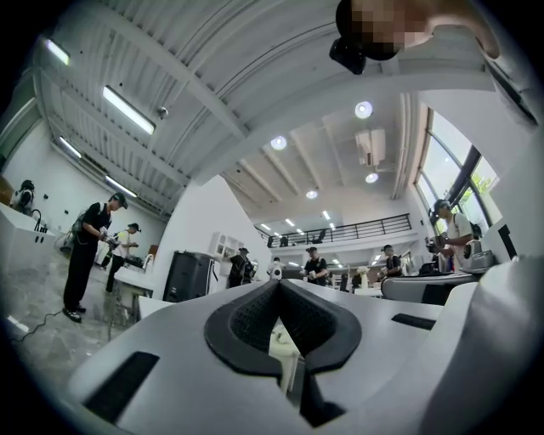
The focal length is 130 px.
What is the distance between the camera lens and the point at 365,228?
513.2 centimetres

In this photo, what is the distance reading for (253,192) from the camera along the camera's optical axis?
24.478ft

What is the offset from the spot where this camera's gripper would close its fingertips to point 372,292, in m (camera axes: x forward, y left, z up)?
(0.798, -0.891, -0.646)

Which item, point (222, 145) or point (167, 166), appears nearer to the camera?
point (222, 145)

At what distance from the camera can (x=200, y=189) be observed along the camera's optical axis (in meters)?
2.54

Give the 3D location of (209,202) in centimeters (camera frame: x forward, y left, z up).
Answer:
(310.4, 168.9, 37.0)

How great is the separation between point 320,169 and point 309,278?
516.7cm

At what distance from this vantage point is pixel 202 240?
2752mm

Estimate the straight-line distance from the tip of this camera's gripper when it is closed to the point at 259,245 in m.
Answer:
4.85

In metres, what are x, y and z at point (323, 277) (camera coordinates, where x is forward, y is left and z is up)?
(2.258, -0.937, -1.171)

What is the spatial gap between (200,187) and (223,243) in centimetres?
157.0

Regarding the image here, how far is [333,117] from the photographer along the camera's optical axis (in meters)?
3.46

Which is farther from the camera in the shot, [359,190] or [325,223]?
[325,223]

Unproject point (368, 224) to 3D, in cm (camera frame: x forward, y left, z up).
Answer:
(508.3, -425.4, -35.8)

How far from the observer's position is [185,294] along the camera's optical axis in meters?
1.38

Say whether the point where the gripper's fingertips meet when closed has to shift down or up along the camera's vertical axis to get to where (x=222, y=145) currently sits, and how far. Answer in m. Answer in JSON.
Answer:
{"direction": "up", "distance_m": 1.151}

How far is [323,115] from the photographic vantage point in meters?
1.07

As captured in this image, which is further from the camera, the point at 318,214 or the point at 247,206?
the point at 247,206

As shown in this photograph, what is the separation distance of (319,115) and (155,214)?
5.13 meters

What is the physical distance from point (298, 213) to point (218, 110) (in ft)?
21.09

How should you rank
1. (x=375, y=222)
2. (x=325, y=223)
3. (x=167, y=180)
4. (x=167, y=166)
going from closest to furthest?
(x=167, y=166)
(x=167, y=180)
(x=375, y=222)
(x=325, y=223)

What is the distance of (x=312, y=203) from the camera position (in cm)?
697.0

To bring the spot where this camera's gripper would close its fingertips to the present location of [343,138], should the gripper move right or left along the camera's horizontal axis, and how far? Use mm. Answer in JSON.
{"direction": "right", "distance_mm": 2603}

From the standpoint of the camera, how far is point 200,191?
2.57m

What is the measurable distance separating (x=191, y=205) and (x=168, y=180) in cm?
114.7

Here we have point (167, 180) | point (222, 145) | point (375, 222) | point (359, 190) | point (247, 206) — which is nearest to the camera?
point (222, 145)

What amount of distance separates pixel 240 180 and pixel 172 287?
5.99m
